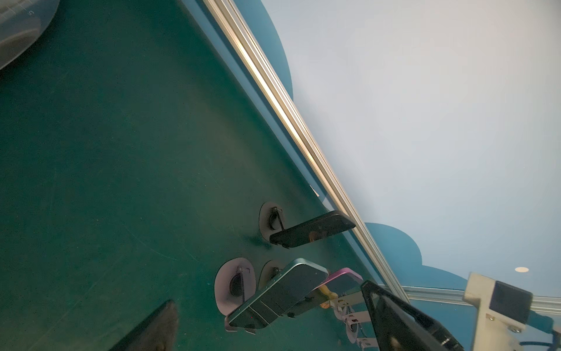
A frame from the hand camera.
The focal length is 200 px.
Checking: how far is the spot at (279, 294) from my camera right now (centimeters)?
~26 cm
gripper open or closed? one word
Open
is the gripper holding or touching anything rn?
No, the gripper isn't holding or touching anything.
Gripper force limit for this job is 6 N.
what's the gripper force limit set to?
The gripper force limit is 6 N.
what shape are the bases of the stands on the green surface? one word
Round
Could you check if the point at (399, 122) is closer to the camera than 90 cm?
Yes
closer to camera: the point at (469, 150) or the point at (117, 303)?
The point at (117, 303)
